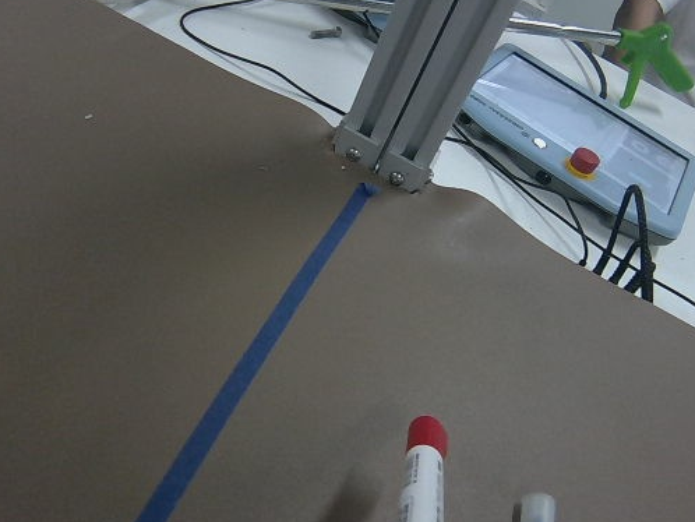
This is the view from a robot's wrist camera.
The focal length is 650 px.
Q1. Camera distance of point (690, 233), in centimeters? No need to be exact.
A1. 76 centimeters

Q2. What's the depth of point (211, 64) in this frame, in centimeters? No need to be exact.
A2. 46 centimeters

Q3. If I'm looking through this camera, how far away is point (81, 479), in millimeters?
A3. 254 millimeters

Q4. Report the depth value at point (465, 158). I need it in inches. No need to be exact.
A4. 27 inches

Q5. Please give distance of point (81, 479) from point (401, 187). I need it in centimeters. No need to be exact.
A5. 27 centimeters

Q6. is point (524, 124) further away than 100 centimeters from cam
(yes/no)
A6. No

